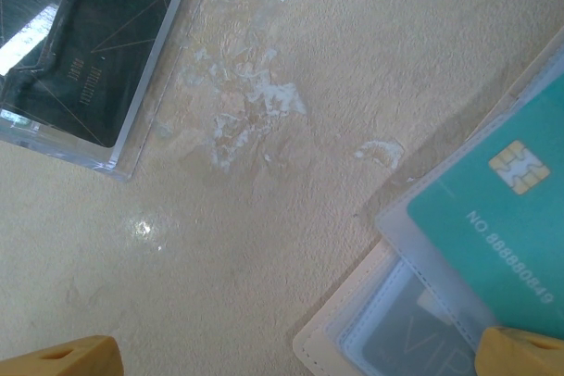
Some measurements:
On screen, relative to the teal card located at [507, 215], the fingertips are lower.
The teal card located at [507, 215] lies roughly 2.5 in from the fingertips.
